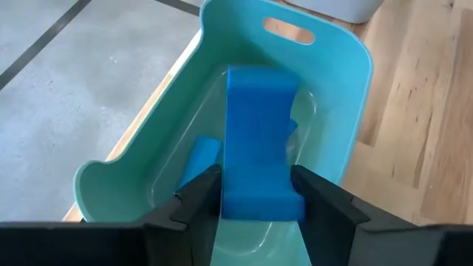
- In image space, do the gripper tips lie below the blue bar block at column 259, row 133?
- Yes
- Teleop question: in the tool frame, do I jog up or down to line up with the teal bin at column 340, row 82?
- Up
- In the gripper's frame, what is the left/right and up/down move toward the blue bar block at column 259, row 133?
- 0.1cm left / 2.1cm up
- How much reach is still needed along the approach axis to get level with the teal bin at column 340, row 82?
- Approx. 10.9cm
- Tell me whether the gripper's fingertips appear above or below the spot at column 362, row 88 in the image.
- Below
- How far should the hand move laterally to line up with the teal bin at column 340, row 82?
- 7.6cm right
